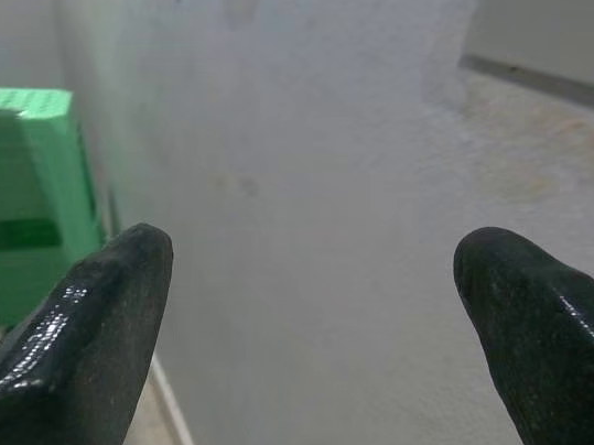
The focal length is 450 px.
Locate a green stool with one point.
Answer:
(19, 181)

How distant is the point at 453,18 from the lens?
20.6cm

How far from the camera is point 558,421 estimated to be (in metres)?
0.071

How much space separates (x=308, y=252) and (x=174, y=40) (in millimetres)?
337

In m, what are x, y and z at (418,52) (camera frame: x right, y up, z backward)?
(0.061, 0.086, -0.226)

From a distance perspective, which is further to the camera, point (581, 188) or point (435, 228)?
point (435, 228)

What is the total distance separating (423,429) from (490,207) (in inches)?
5.57

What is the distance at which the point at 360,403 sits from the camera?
1.044 feet

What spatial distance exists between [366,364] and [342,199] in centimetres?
11.2

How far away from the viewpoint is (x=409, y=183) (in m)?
0.245

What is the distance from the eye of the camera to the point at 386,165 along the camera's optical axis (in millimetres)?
257

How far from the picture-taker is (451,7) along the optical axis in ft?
0.678

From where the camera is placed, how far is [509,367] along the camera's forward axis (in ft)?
0.272

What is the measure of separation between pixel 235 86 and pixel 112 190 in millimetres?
633

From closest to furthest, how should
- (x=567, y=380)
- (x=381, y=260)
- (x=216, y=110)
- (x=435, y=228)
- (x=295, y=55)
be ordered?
1. (x=567, y=380)
2. (x=435, y=228)
3. (x=381, y=260)
4. (x=295, y=55)
5. (x=216, y=110)

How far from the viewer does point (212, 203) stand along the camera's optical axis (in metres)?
0.505

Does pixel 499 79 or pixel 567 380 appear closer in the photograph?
pixel 567 380

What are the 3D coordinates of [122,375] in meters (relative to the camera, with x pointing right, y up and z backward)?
(-0.028, -0.025, -0.071)
